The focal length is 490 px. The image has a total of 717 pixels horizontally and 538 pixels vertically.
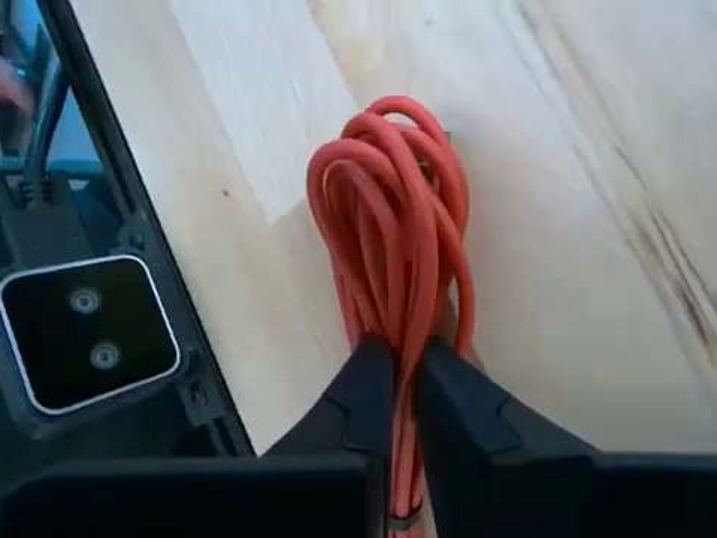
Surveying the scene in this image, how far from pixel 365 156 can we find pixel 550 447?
0.058 m

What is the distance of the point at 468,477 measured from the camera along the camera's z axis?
6.5 cm

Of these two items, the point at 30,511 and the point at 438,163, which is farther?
the point at 438,163

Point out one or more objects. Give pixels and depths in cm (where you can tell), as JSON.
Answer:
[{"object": "coil", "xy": [399, 323], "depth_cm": 9.4}, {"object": "coiled red cable", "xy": [389, 224]}]

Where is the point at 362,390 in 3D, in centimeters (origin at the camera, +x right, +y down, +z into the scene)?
(0.1, 1.9, 7.6)

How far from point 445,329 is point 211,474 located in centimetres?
7.2

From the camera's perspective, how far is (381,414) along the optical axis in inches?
2.72

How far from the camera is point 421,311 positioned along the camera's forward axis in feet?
0.296

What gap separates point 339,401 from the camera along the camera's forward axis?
0.238 feet

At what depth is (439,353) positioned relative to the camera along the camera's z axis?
0.301ft

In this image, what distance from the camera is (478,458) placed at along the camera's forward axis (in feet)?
0.197

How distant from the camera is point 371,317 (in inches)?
3.94

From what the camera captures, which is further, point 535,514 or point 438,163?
point 438,163

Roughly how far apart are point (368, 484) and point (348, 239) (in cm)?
7.0

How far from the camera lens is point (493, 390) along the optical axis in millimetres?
76

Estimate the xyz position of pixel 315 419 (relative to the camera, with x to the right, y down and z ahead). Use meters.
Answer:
(-0.006, 0.021, 0.067)

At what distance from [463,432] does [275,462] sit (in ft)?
0.123

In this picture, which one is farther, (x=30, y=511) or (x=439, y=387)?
(x=439, y=387)
